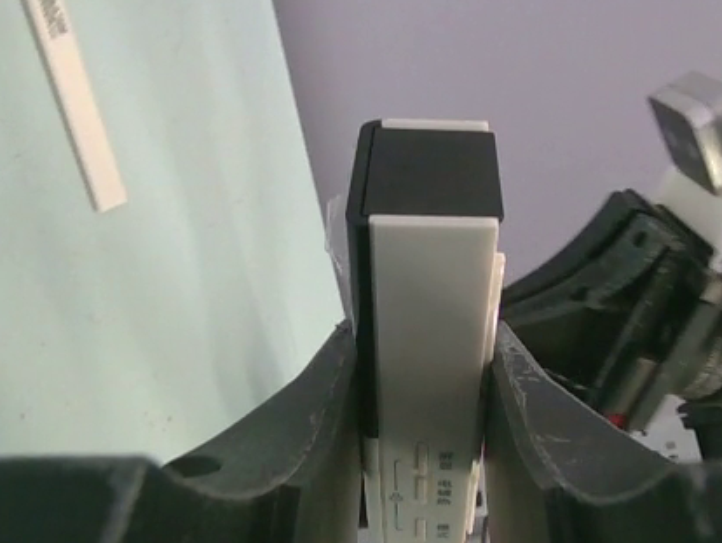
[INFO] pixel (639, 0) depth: 72.6 centimetres.
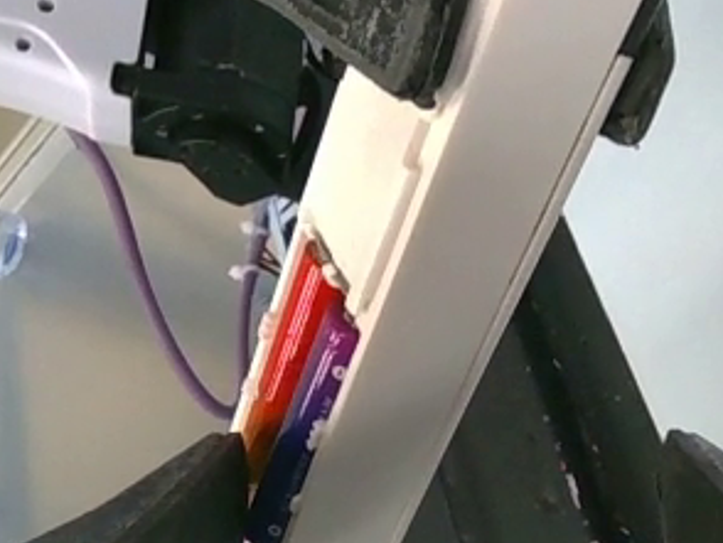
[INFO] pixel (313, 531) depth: 14.0 centimetres.
